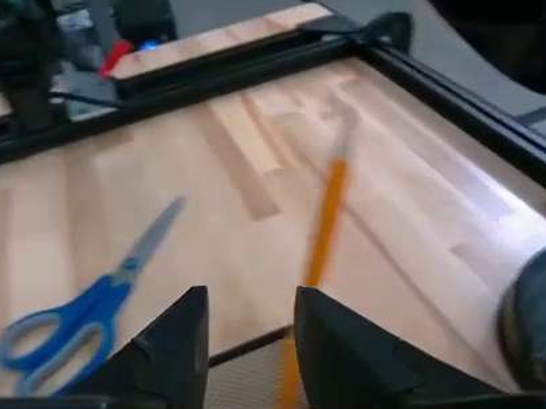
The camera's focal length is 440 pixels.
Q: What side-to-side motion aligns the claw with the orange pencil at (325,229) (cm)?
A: right by 6.9
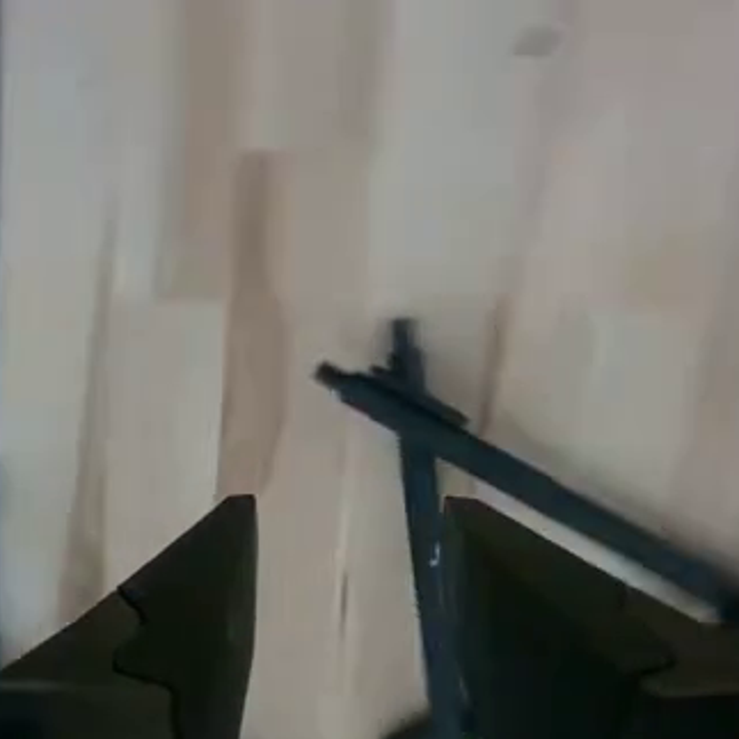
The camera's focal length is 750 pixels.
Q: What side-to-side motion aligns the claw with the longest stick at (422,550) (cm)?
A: right by 2.8
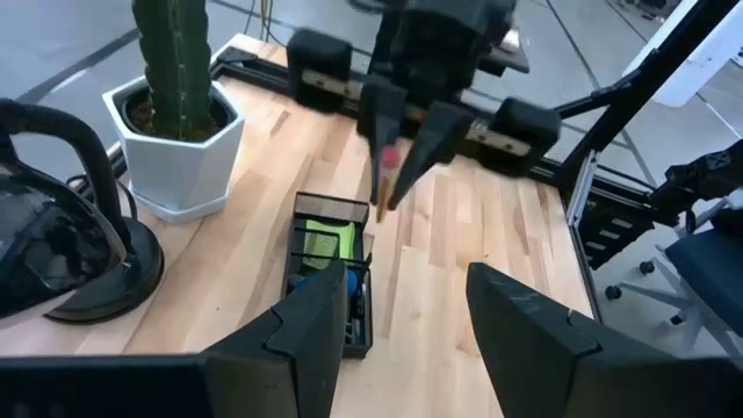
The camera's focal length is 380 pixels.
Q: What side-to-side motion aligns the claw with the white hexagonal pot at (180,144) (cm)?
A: left by 21.3
